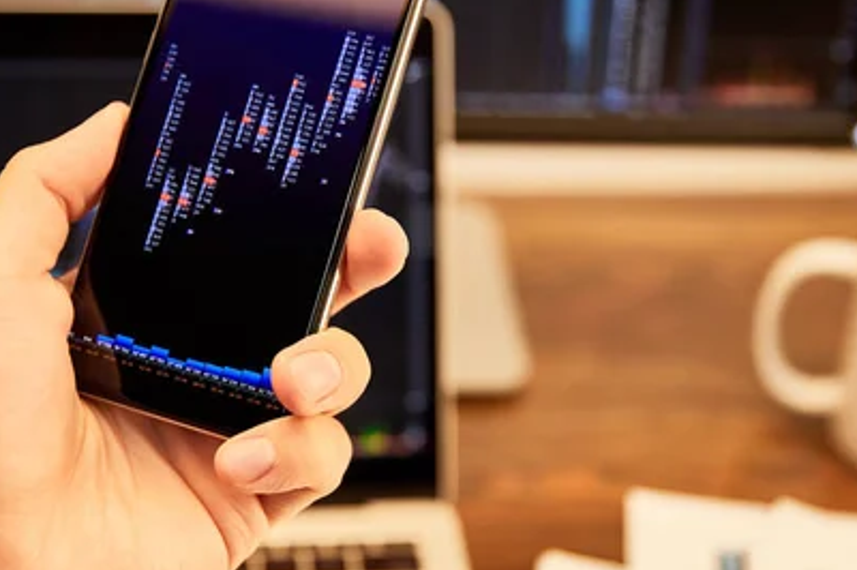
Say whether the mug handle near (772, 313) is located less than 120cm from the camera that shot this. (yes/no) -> yes
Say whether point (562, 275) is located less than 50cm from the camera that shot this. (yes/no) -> no
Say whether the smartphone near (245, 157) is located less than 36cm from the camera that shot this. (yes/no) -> no
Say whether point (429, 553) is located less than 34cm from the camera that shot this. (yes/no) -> no
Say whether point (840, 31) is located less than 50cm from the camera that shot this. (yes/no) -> no
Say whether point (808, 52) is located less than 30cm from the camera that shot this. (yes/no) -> no
